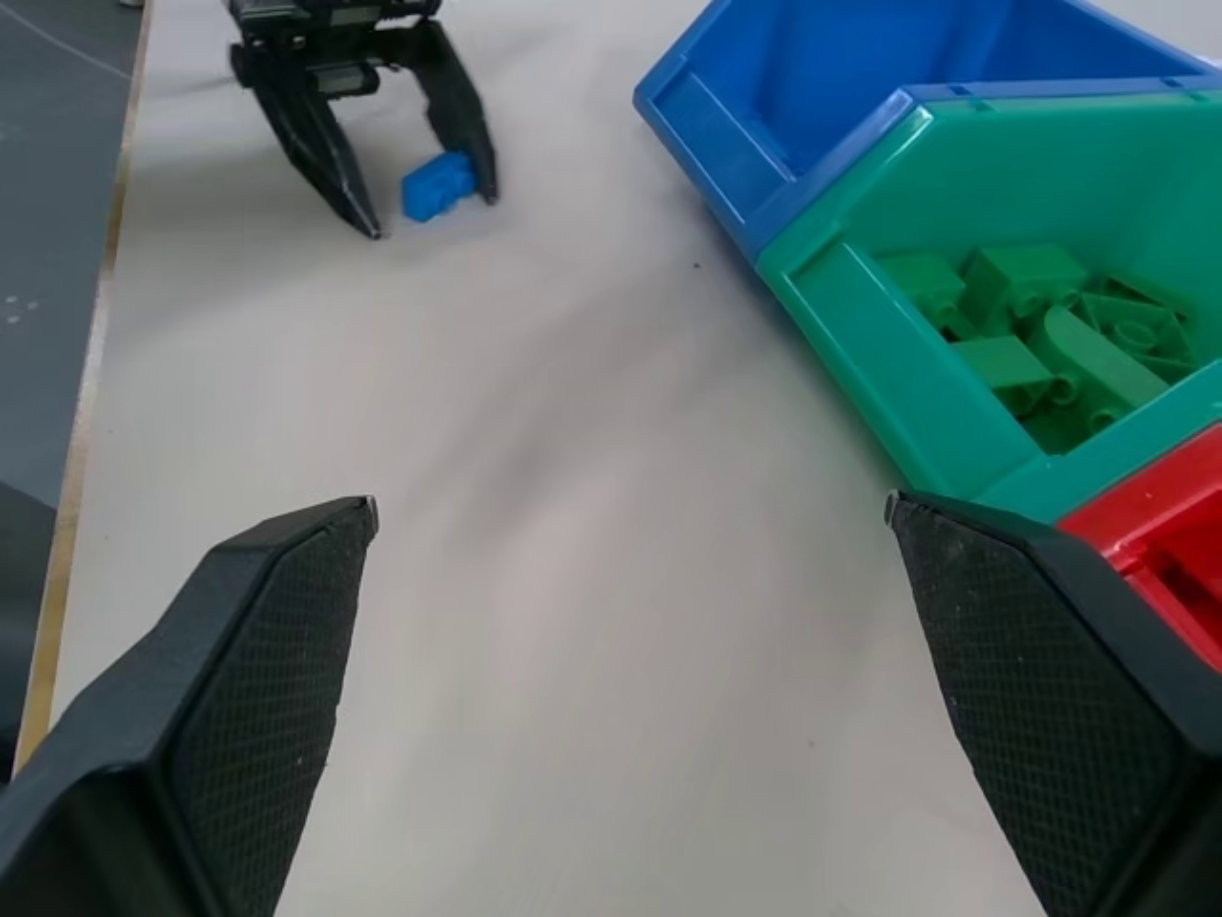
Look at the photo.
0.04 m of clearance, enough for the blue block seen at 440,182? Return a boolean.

true

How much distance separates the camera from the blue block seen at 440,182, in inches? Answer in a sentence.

The depth of the blue block seen at 440,182 is 11.1 in.

